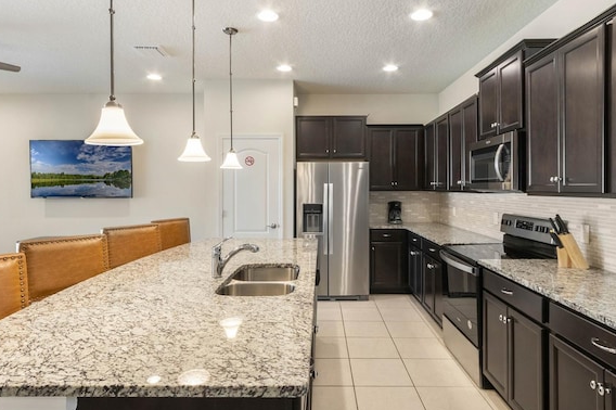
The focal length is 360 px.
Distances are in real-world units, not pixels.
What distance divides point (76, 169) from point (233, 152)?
11.6 ft

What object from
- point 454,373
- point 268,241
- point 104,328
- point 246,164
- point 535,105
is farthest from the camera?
point 246,164

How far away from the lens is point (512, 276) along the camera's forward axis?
205 centimetres

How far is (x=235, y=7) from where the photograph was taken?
2709 millimetres

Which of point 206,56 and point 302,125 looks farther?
point 302,125

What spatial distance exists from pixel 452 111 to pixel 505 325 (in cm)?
245

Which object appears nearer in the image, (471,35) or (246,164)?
(471,35)

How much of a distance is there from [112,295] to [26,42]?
3183mm

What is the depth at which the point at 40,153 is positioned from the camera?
532cm

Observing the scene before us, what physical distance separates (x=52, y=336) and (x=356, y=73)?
153 inches

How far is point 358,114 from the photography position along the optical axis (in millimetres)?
5236

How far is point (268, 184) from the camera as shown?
183 inches

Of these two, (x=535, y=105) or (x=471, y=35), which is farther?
(x=471, y=35)

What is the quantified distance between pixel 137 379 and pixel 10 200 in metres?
5.99

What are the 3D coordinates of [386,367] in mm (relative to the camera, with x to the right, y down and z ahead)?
(623, 1275, 2891)

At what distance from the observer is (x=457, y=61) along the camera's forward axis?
12.6 ft

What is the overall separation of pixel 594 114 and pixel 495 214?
6.46 feet

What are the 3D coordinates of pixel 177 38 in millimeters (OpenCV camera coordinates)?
(-1189, -1522, 3306)

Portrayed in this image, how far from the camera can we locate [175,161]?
5415mm

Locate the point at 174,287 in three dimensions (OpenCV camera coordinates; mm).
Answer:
(-646, 400, 1788)

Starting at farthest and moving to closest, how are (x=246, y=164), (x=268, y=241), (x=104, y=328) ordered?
(x=246, y=164) → (x=268, y=241) → (x=104, y=328)

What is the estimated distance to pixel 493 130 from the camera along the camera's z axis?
2746 millimetres

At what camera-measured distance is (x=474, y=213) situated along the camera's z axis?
4108 millimetres
